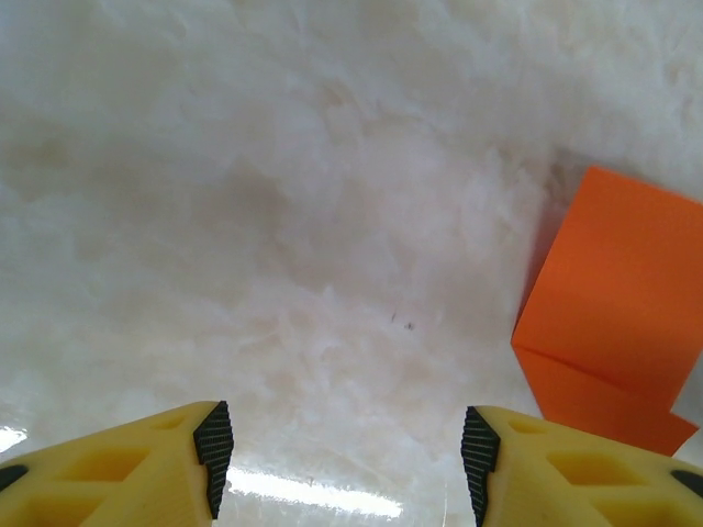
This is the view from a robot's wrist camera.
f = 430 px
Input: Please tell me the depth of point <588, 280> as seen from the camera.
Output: About 22.3 centimetres.
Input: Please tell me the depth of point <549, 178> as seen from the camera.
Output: About 23.3 centimetres.
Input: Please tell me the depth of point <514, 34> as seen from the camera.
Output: About 22.5 centimetres.
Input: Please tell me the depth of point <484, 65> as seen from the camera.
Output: About 21.8 centimetres.
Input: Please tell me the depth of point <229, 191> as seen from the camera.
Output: About 17.6 centimetres.
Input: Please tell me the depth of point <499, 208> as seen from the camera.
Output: About 22.2 centimetres.
